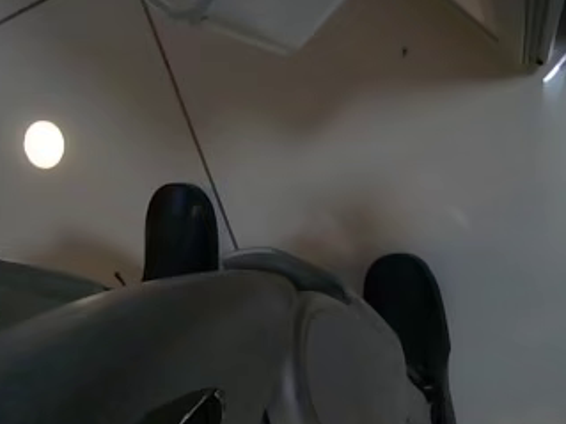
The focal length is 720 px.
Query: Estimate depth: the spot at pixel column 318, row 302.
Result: Approximately 316mm.
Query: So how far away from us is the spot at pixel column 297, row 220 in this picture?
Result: Around 637mm.
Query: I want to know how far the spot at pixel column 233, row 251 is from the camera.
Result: Around 659mm.
